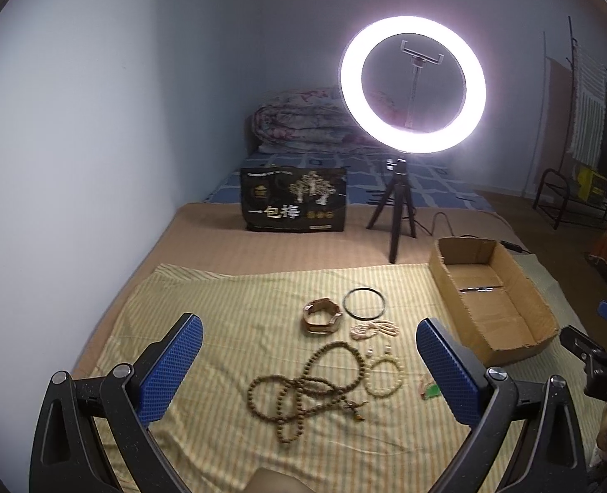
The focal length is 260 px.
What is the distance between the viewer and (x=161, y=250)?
0.528 metres

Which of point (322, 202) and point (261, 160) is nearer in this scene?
point (322, 202)

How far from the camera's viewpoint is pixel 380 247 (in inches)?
21.15

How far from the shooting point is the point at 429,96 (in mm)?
349

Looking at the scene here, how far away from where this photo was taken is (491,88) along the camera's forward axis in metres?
1.191

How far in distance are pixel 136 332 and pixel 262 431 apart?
0.256 m

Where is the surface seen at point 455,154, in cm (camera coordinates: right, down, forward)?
(109.7, -66.3, 154.6)

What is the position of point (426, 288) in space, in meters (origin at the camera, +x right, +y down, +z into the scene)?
(0.221, 0.075, 0.422)

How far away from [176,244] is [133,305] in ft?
0.650

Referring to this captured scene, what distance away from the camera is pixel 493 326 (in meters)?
0.326

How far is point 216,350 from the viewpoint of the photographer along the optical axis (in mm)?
332

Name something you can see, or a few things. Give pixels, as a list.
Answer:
- chunky brown segmented bracelet (322, 317)
- long brown bead string (307, 390)
- thin black bangle (365, 303)

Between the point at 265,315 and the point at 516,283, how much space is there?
0.462m

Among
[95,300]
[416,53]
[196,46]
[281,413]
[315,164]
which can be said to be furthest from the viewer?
[315,164]

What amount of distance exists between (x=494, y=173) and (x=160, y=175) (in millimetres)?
2153

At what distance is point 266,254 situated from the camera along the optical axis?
20.50 inches

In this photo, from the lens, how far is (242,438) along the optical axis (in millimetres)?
232

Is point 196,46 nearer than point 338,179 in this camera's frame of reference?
No
